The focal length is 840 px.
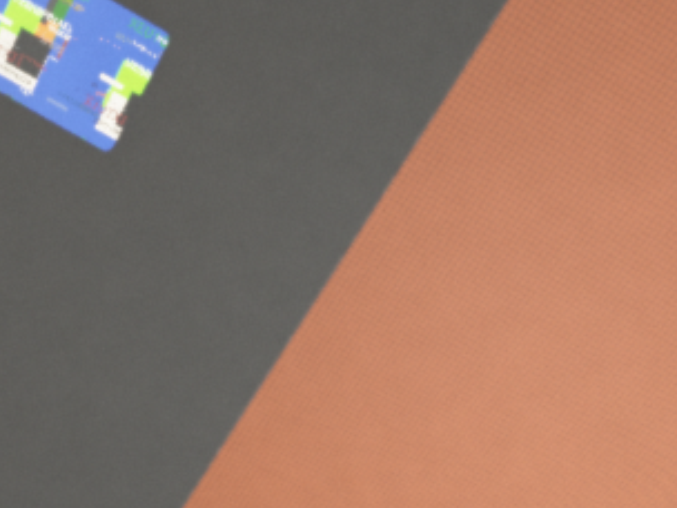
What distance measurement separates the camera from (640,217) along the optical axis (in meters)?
1.164

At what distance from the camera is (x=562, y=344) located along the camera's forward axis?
119.4cm

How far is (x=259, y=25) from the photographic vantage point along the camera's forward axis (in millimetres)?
354

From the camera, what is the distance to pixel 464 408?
1199 millimetres

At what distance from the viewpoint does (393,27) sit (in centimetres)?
36.4

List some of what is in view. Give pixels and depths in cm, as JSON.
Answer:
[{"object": "card", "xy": [47, 41], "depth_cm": 34.0}]

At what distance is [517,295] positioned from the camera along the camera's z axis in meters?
1.167
